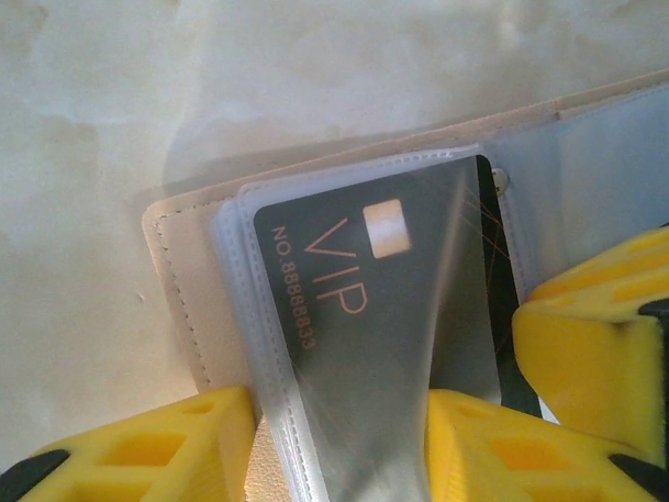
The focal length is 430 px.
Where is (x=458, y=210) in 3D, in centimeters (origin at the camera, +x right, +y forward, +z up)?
(2.7, 9.4, 0.9)

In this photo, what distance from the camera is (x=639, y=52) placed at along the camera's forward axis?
11.6 cm

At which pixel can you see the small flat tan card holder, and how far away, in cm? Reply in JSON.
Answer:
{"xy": [176, 280], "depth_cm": 9.5}

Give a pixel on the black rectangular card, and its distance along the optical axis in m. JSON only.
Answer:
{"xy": [350, 293], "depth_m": 0.089}

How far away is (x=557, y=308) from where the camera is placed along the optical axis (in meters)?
0.082

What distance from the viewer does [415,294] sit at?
9.2 centimetres

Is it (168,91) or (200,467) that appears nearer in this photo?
(200,467)

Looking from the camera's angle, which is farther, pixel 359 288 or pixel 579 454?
pixel 359 288

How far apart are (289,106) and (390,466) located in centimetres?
8.3

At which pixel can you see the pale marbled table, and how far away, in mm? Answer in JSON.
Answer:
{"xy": [89, 116], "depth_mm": 91}

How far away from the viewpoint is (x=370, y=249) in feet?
0.294

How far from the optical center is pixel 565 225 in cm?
11.1

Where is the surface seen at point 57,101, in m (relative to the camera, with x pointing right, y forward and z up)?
(-0.058, 0.090, 0.032)

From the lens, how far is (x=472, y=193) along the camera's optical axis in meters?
0.095

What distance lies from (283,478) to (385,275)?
0.173 feet

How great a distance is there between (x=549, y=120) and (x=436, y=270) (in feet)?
0.179

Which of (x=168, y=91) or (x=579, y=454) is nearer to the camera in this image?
(x=579, y=454)

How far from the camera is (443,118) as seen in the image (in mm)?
106

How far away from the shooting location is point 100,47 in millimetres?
91

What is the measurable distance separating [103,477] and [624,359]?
0.076 meters
